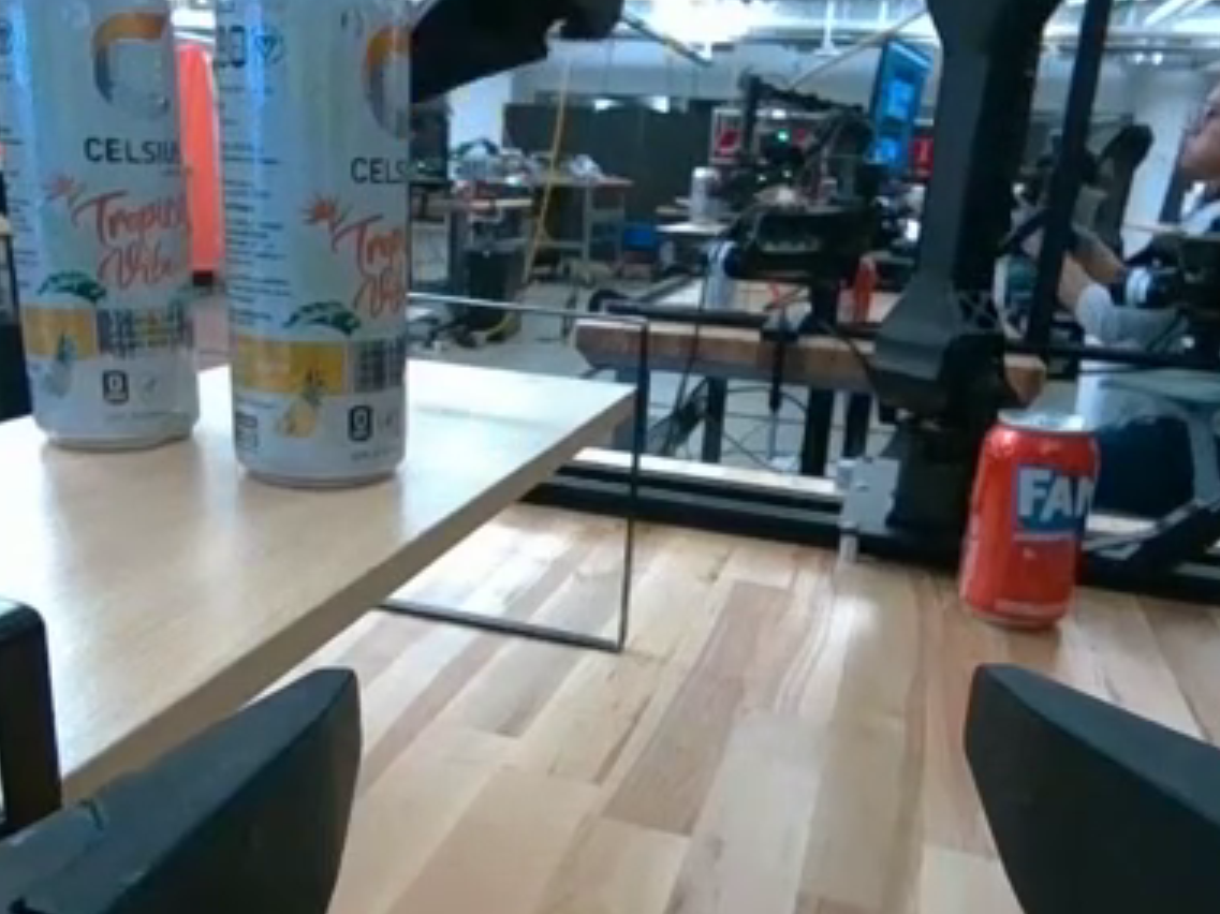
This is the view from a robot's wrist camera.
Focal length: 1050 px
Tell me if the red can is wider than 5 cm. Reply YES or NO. YES.
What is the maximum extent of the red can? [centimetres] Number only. 12.6
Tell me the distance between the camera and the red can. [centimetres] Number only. 61.2
